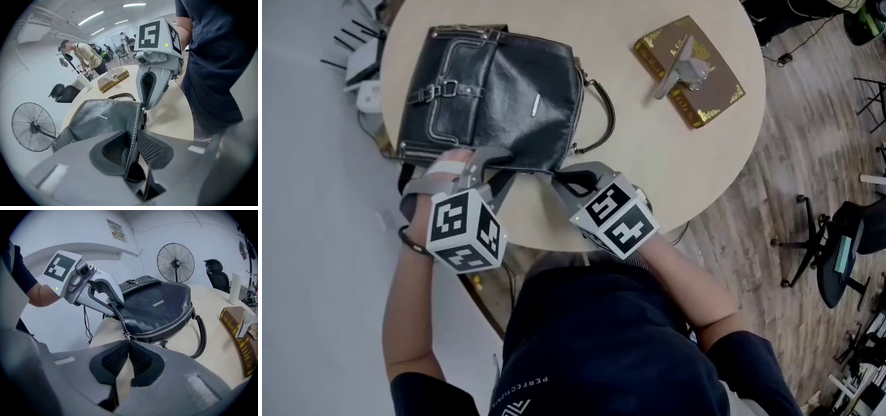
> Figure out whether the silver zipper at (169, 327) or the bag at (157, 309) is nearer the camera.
silver zipper
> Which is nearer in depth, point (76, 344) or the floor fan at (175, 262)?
point (76, 344)
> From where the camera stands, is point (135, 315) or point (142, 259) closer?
point (135, 315)
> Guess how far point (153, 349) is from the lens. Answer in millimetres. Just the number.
66
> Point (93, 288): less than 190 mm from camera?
yes
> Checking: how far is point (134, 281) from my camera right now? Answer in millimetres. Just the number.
232
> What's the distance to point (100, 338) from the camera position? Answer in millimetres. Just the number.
215
